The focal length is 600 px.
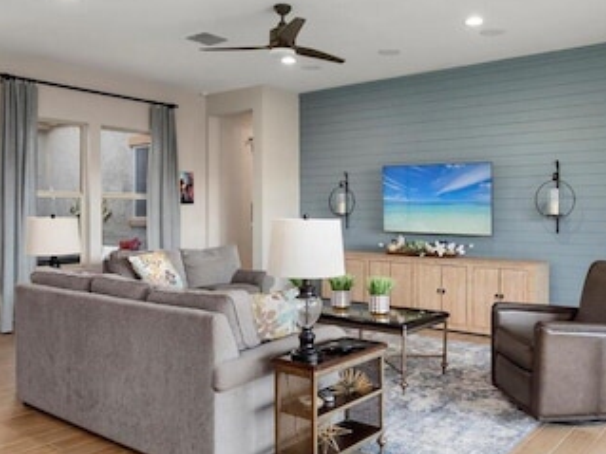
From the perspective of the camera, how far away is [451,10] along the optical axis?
4913 millimetres

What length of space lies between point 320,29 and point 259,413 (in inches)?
147

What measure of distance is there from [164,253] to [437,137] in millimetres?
3396

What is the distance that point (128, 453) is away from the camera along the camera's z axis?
131 inches

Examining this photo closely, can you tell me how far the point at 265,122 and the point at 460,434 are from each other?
18.1ft

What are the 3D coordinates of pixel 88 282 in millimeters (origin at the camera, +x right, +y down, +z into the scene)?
(-1297, 336, 3772)

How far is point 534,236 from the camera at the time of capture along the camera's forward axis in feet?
20.6

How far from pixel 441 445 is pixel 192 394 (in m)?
1.40

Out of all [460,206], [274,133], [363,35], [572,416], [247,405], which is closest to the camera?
[247,405]

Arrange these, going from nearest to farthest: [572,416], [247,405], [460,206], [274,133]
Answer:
[247,405] → [572,416] → [460,206] → [274,133]

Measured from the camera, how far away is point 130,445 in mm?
3284

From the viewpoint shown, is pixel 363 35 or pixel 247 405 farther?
pixel 363 35

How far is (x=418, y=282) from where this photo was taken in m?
6.62

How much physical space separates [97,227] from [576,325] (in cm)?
577

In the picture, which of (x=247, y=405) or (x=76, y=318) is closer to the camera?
(x=247, y=405)

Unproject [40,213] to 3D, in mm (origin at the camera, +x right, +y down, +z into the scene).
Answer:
(-3027, -155, 7240)

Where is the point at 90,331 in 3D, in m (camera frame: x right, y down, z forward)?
(-1.19, 0.59, 3.49)

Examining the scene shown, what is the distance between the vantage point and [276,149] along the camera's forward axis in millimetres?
8255

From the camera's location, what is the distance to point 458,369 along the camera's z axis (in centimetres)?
483

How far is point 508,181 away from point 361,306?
244 cm

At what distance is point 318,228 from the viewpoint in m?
2.89

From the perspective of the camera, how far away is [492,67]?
654 centimetres

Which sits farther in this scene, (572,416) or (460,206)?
(460,206)
